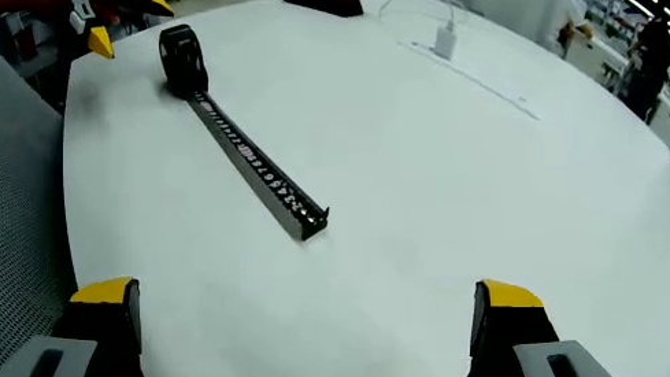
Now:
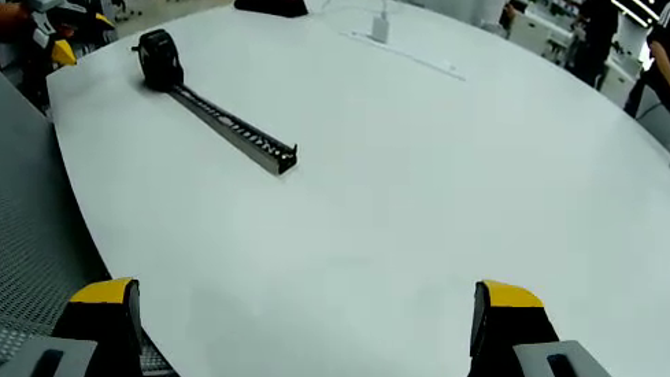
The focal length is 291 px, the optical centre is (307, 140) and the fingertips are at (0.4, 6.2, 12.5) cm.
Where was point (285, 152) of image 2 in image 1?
[313, 214]
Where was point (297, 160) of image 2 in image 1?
[327, 224]
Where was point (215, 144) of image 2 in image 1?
[230, 173]
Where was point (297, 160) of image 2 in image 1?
[327, 224]
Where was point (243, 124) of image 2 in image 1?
[266, 160]
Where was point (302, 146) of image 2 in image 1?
[334, 205]
